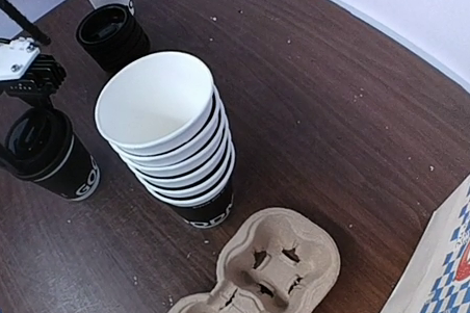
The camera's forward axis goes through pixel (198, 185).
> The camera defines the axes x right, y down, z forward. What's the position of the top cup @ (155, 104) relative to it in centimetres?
-3.2, -6.0, 25.7
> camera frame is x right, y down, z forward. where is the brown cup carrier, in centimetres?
8.4, 8.7, 35.9
